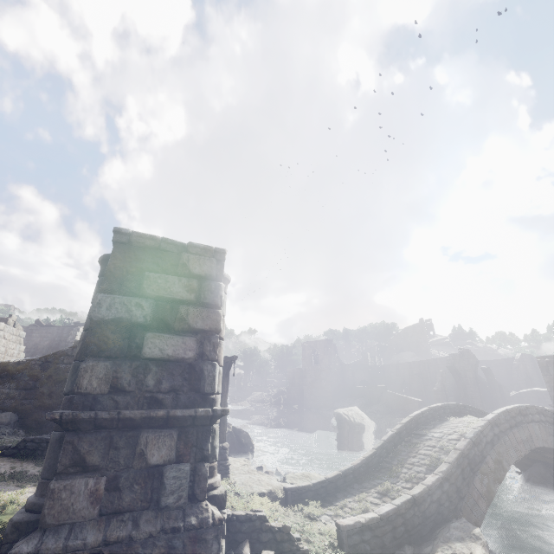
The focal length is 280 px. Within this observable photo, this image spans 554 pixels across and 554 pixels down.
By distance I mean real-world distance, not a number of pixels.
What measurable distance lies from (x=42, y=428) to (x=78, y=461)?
12138mm

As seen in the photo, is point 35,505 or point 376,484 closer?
point 35,505

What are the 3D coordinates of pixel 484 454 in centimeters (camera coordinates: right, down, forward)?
(797, 684, 1065)

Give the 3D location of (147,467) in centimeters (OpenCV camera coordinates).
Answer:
(-232, 340, 496)

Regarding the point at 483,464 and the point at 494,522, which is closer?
the point at 483,464

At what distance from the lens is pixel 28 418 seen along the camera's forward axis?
12.9 metres

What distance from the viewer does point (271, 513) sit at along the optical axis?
8.63m

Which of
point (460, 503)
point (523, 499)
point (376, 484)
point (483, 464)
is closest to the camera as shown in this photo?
point (460, 503)

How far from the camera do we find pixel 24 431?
1214 cm

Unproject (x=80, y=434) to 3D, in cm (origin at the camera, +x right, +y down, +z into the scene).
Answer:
(-341, 273, 479)

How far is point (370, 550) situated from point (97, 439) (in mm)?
8222

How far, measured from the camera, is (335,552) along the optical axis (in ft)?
24.1

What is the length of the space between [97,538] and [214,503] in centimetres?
206

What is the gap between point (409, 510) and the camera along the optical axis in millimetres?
8750

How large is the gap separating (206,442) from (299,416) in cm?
4407

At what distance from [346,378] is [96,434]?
49859mm

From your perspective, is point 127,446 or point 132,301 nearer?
point 127,446

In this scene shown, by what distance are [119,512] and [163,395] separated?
6.10 feet

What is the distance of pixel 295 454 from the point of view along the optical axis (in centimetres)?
2242

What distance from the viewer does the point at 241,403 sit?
170 ft

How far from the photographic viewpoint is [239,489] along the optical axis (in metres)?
10.6

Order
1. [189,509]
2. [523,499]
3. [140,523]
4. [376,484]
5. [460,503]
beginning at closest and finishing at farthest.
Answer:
[140,523]
[189,509]
[460,503]
[376,484]
[523,499]

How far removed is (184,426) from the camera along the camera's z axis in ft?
17.9
